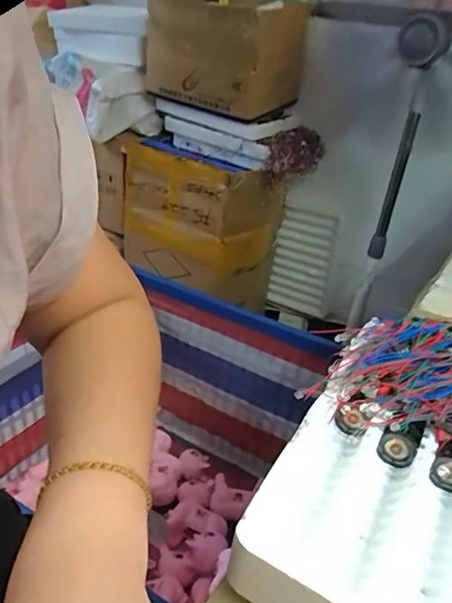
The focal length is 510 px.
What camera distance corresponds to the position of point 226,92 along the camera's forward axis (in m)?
1.391

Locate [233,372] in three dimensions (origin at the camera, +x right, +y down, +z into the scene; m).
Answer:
(0.018, 0.163, 1.150)

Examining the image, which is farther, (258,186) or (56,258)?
(258,186)

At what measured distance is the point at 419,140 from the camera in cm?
147.1

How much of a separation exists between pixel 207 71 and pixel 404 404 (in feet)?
4.143

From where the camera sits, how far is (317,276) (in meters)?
1.730

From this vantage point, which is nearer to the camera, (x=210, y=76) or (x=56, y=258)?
(x=56, y=258)

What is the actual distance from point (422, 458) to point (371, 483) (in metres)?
0.035

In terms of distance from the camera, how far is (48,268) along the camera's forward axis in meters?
0.267

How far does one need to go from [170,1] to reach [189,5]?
2.21 inches

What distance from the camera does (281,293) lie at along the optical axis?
6.121 feet

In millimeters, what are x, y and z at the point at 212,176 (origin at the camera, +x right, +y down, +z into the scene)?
(-35, -331, 1354)

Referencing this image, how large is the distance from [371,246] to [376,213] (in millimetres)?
97

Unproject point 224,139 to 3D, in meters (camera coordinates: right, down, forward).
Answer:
(-0.005, -0.466, 1.470)

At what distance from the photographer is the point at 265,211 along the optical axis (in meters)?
1.468

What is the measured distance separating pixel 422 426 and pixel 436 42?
107.0 centimetres

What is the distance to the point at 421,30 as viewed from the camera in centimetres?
113.2

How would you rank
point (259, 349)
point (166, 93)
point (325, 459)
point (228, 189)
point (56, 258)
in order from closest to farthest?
1. point (56, 258)
2. point (325, 459)
3. point (259, 349)
4. point (228, 189)
5. point (166, 93)

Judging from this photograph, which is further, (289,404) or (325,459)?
(289,404)

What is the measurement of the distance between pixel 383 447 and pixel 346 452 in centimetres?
2.4

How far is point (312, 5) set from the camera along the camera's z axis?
158.0cm

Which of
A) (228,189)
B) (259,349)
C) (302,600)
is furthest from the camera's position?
(228,189)

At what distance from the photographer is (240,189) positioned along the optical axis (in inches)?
56.72
